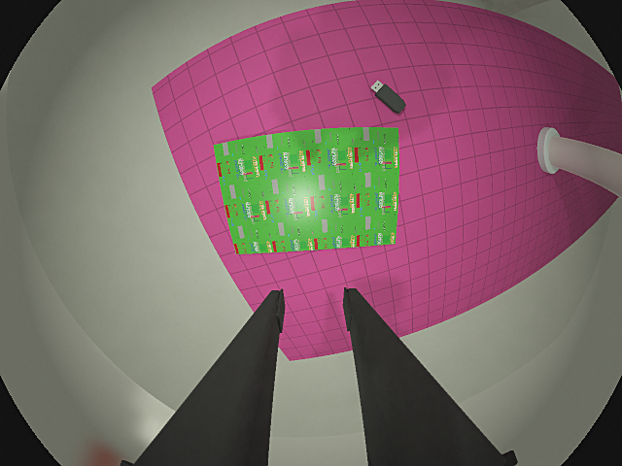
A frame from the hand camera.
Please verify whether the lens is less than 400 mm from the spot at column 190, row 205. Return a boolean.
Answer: False
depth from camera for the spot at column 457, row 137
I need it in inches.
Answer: Approximately 8.7 in.
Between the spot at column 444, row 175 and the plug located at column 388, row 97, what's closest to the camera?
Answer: I'd say the plug located at column 388, row 97.
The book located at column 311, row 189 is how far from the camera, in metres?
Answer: The depth is 0.248 m.
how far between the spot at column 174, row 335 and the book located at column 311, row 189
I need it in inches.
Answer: Straight line: 75.8 in.
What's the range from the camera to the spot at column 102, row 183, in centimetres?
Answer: Estimated at 89.2 cm.
